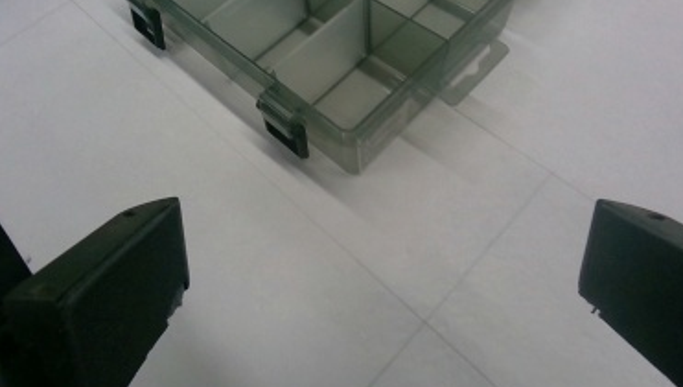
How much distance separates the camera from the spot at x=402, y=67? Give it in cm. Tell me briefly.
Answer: In this image, the depth of the spot at x=402, y=67 is roughly 21.1 cm.
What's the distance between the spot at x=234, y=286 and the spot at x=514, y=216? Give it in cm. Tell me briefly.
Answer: The distance separating the spot at x=234, y=286 and the spot at x=514, y=216 is roughly 12.9 cm.
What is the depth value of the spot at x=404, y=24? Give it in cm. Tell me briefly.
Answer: Seen from the camera, the spot at x=404, y=24 lies at a depth of 18.4 cm.
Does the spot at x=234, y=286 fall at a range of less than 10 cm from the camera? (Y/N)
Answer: N
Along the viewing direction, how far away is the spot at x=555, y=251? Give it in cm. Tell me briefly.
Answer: In this image, the depth of the spot at x=555, y=251 is roughly 17.2 cm.
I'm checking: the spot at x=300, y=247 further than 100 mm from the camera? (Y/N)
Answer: Y
